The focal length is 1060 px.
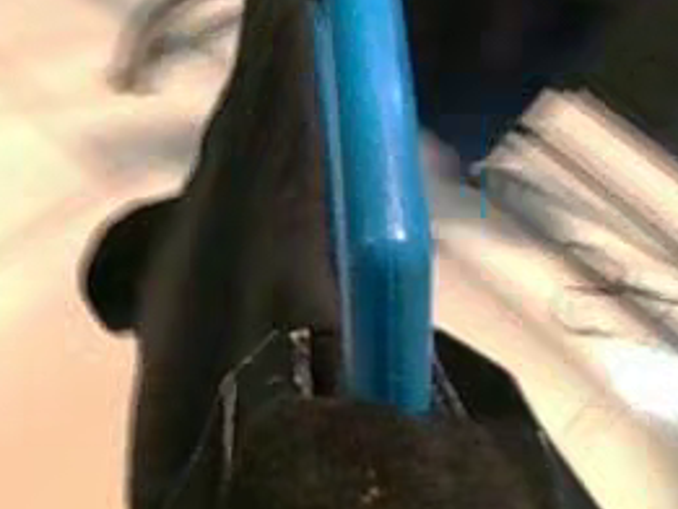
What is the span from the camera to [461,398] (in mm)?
88

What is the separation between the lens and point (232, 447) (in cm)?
7.6

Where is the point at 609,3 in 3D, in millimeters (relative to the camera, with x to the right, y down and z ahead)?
(231, -217, 913)

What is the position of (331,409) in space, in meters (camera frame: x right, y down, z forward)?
(-0.001, 0.011, 0.073)

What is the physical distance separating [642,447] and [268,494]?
975mm

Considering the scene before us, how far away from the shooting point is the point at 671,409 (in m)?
1.02

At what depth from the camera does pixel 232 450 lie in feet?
0.25

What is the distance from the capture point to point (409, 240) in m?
0.08

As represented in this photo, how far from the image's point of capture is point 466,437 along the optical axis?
7.4 centimetres

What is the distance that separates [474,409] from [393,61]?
0.03 meters

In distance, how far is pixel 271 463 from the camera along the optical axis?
7.0 centimetres

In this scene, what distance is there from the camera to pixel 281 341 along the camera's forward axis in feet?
0.30

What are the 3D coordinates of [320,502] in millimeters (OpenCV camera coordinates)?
(-1, 16, 68)

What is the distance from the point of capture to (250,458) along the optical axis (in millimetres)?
71
